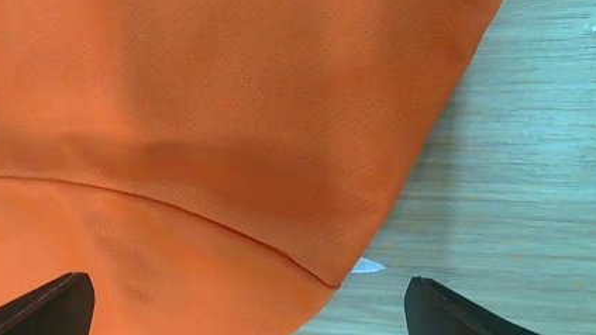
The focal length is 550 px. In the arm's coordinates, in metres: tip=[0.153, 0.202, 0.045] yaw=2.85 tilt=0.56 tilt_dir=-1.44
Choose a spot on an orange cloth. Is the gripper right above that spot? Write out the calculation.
Orange cloth: at (172, 92)
Going straight down, the gripper lands at: (272, 240)
Error right in the picture ≈ -0.032 m
Error up in the picture ≈ 0.047 m
Picture right, in the arm's axes = (cos(yaw), sin(yaw)) = (cos(2.85), sin(2.85)) = (-0.958, 0.287)
Picture up, in the arm's axes = (-sin(yaw), cos(yaw)) = (-0.287, -0.958)
Move = error right × picture right + error up × picture up = -0.032 × (-0.958, 0.287) + 0.047 × (-0.287, -0.958) = (0.017, -0.054) m
Target = tip + move = (0.153, 0.202) + (0.017, -0.054) = (0.170, 0.148) m
Length of the move = √(0.017² + (-0.054)²) = 0.057 m
Lined up (within 0.02 m)? 0.057 ≥ 0.02, so no
